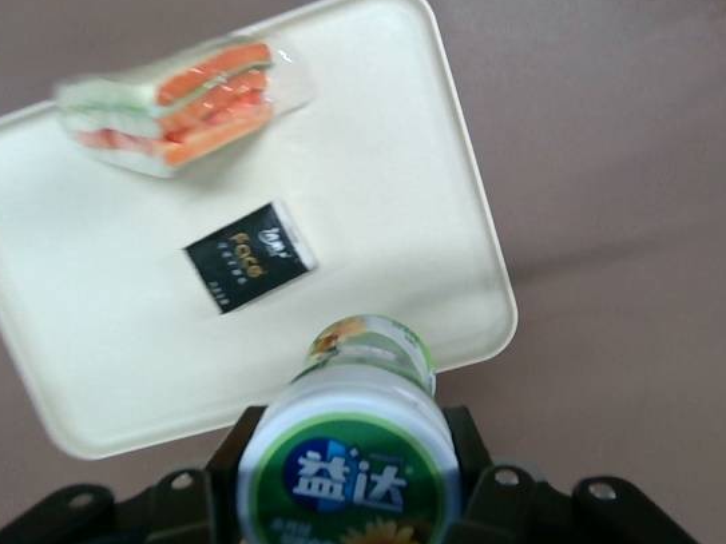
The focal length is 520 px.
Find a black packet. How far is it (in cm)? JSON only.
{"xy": [248, 255], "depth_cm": 34.8}
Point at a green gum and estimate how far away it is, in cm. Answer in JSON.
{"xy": [353, 460], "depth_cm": 11.8}
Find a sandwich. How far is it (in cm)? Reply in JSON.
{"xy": [182, 104], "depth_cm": 27.3}
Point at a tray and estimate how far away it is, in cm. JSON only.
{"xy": [401, 167], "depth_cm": 35.8}
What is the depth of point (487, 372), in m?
0.38
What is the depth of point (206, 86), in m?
0.29
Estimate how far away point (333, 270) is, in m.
0.38
